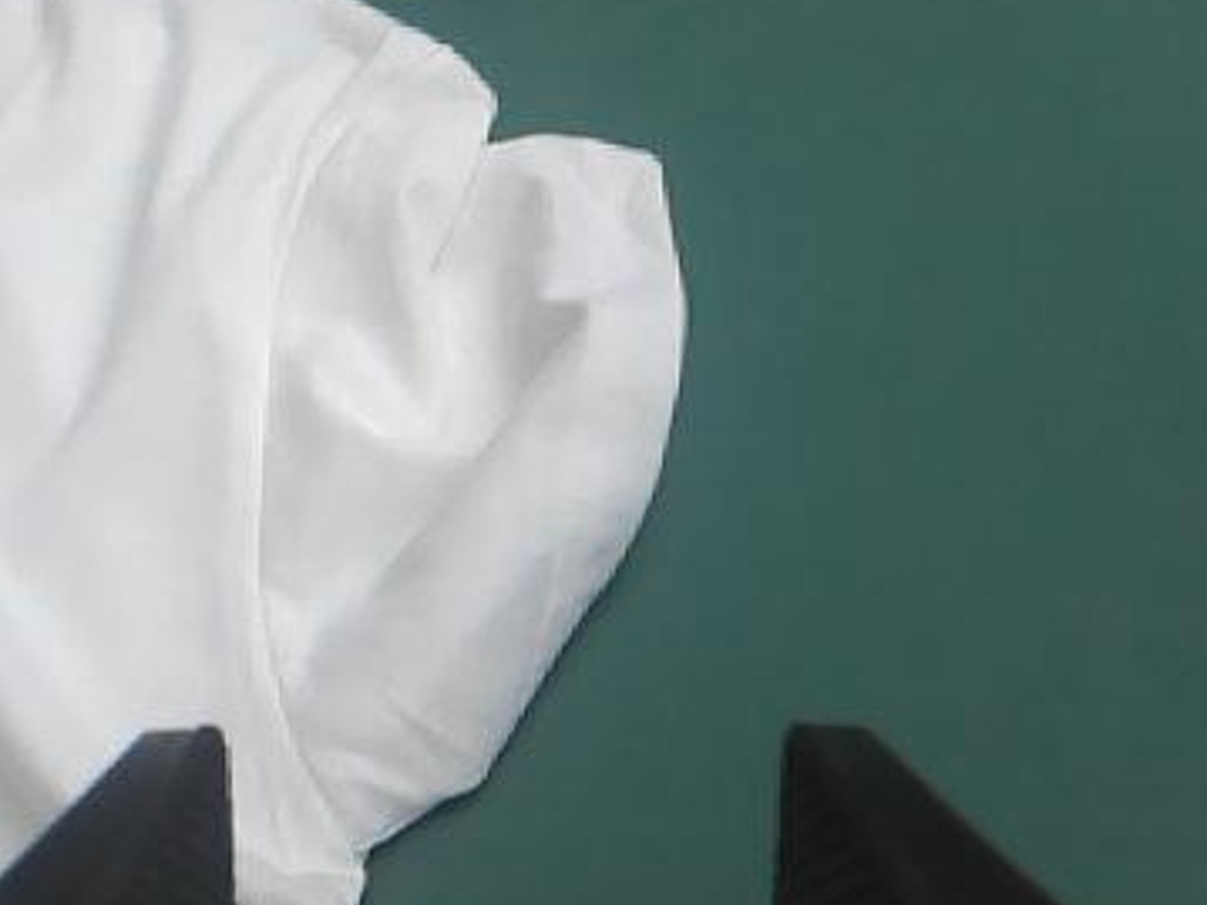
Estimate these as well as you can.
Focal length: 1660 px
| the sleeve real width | 0.10 meters |
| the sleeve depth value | 0.43 meters |
